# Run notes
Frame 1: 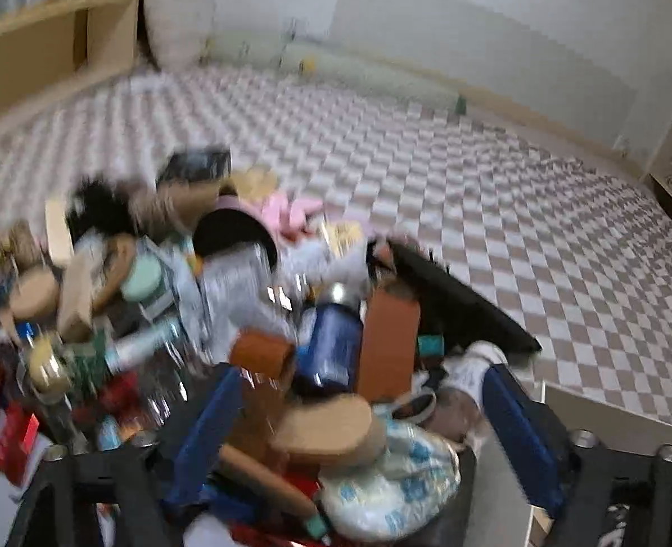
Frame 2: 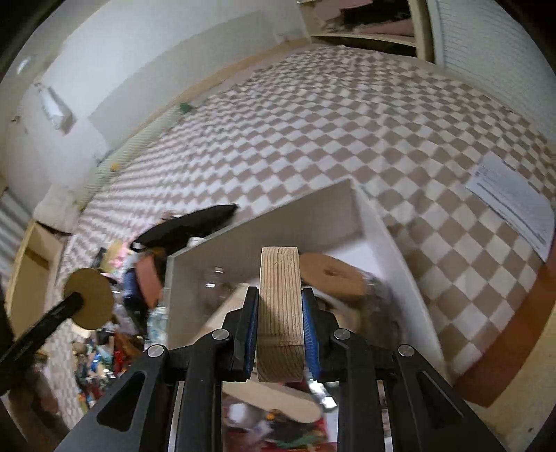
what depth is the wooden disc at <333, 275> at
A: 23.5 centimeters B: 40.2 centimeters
A
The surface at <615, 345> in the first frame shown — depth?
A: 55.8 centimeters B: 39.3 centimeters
B
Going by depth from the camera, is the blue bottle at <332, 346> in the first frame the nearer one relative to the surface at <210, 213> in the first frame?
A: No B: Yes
B
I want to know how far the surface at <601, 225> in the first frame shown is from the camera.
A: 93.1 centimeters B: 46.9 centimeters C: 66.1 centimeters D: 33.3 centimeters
C
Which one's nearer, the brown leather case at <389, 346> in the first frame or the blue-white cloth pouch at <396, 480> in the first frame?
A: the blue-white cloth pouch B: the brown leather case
A
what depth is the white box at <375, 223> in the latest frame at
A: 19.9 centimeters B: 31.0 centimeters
A
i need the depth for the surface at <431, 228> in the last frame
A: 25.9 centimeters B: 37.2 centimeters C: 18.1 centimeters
A
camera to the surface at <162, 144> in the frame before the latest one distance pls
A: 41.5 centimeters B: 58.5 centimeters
B
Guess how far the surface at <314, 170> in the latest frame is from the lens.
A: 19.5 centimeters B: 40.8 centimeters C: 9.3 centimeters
B
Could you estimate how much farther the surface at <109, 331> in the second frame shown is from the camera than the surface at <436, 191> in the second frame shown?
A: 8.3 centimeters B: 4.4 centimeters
A
